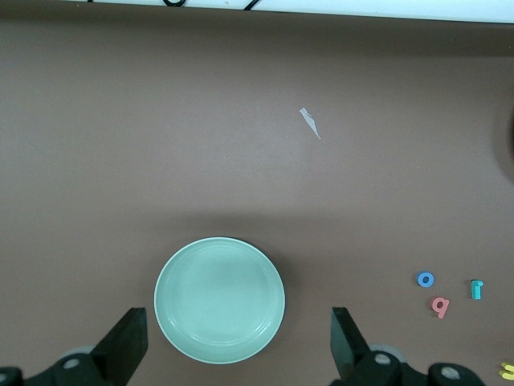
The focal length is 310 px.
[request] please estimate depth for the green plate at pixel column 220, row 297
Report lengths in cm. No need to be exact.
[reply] The green plate at pixel column 220, row 297 sits about 49 cm away.
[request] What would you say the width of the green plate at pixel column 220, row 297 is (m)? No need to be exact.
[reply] Approximately 0.20 m.
